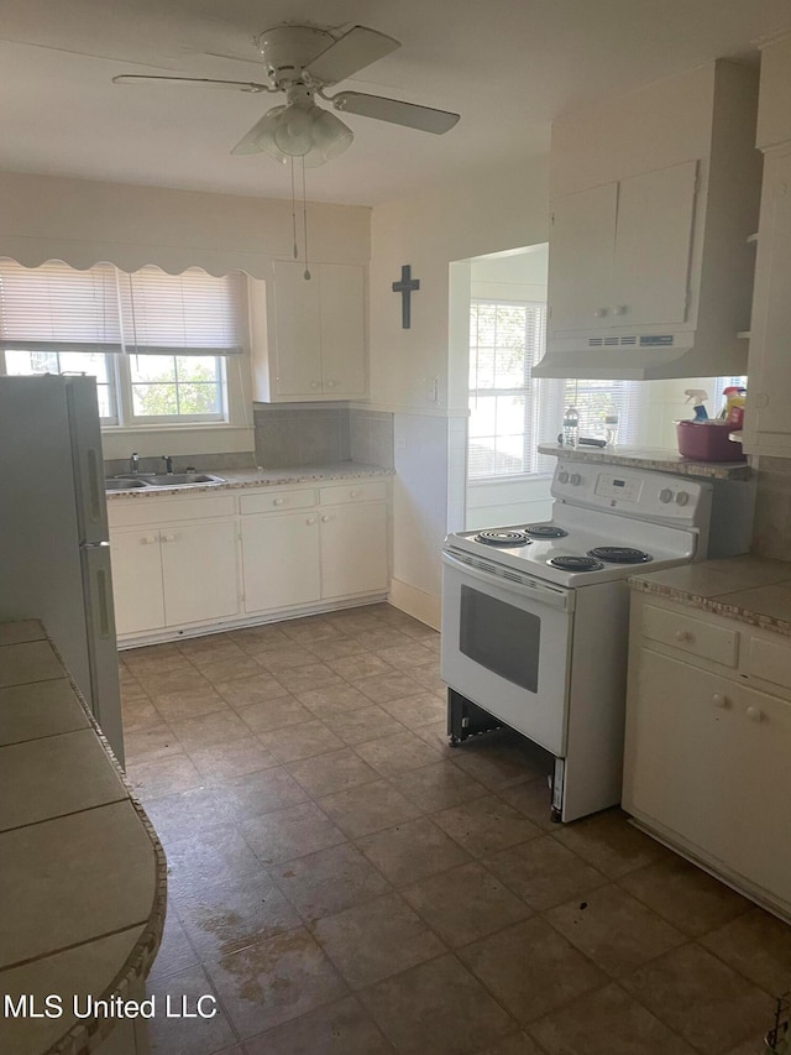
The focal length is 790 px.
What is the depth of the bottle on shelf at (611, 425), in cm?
368.6
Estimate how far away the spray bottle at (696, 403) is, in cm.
321.3
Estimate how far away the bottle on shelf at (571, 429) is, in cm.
372.9
